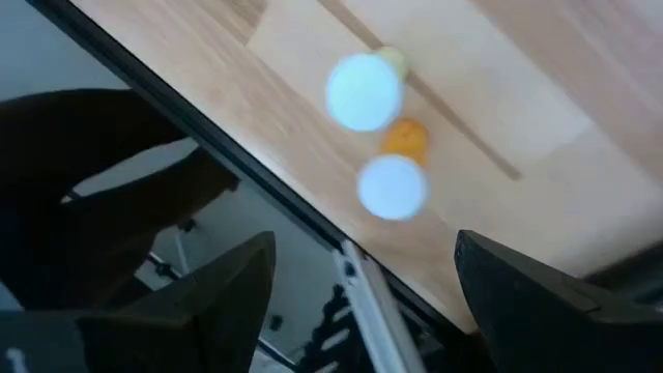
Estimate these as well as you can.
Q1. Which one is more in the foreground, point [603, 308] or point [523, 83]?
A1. That would be point [603, 308].

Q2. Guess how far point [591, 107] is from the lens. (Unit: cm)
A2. About 14.8 centimeters.

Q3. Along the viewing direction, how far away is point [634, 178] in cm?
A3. Maybe 15.7 centimeters.

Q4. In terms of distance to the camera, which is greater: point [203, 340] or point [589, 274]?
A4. My answer is point [589, 274].

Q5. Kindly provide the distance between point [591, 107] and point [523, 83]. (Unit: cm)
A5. Close to 3.1 centimeters.

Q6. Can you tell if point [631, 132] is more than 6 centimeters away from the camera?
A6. Yes.

